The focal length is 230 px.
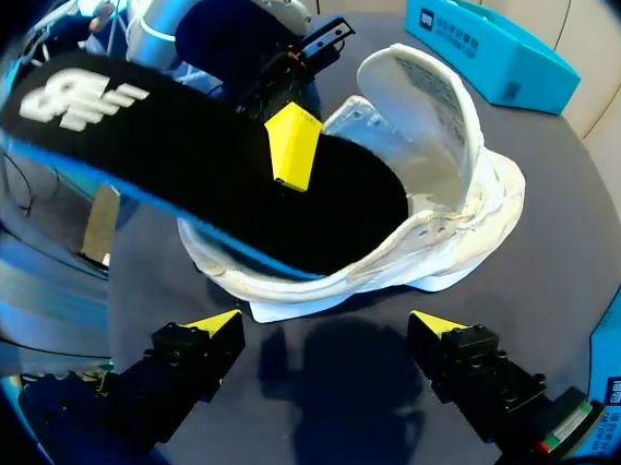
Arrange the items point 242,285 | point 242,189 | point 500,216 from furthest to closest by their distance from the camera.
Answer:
point 500,216 > point 242,285 > point 242,189

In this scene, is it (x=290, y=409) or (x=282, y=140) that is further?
(x=290, y=409)

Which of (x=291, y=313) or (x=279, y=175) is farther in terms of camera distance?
(x=291, y=313)

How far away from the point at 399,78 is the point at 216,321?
0.139m

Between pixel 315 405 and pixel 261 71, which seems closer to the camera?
pixel 261 71

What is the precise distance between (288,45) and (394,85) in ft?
0.261

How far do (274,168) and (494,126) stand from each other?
0.353 meters

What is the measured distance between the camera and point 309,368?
0.550 ft

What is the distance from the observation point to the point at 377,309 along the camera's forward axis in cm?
17.9

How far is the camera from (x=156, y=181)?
0.059 m

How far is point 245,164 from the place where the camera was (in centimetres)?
8.8

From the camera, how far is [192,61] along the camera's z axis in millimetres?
113

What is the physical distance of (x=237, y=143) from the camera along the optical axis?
0.281 ft

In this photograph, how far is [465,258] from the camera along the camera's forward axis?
0.138 metres

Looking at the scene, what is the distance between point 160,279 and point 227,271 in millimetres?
174

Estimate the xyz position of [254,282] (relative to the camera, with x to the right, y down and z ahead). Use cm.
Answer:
(-2.7, 2.4, 10.8)

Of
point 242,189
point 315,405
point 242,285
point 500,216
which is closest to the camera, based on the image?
point 242,189

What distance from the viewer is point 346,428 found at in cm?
14.2

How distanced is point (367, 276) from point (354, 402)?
0.130 meters

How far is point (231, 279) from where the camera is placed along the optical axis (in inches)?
4.20

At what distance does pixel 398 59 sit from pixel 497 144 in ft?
0.900

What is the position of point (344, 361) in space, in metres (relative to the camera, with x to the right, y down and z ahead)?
(0.026, 0.106, 0.166)

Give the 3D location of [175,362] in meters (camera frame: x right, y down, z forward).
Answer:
(-0.044, 0.041, 0.055)
